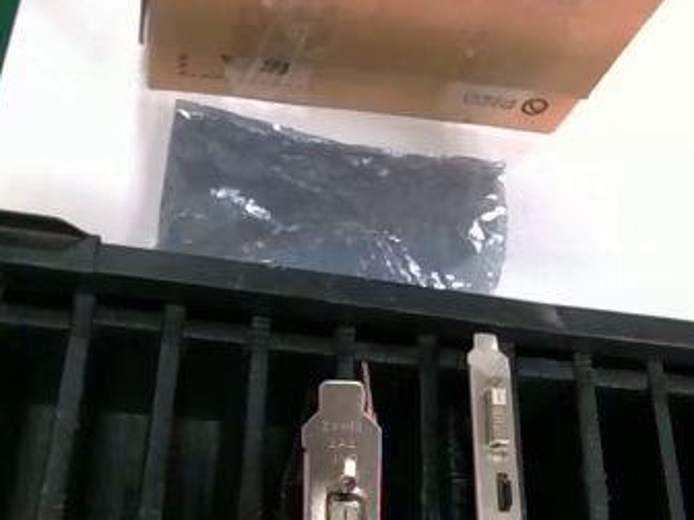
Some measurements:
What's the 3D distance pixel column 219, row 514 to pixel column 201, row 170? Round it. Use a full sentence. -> From pixel column 219, row 514 to pixel column 201, row 170 it is 22 cm.
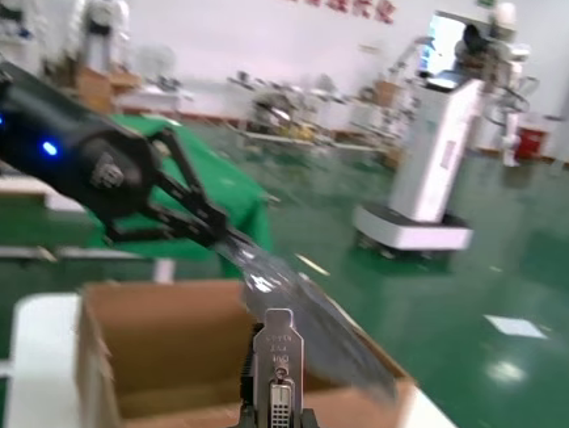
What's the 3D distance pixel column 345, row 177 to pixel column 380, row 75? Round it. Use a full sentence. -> From pixel column 345, row 177 to pixel column 380, row 75 it is 203 cm.
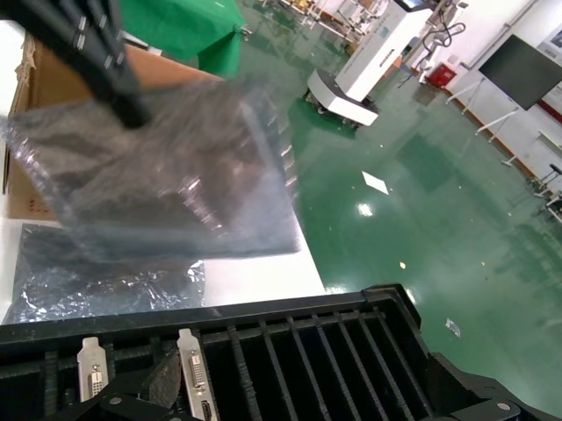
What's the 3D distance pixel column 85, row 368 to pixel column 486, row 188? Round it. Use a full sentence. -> From pixel column 85, row 368 to pixel column 486, row 188 it is 540 cm.
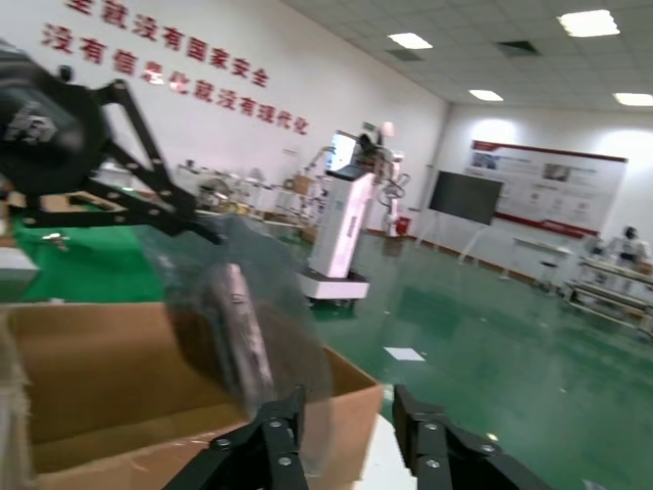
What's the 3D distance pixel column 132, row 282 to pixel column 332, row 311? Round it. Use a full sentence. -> From pixel column 132, row 282 to pixel column 332, row 311 it is 218 cm.
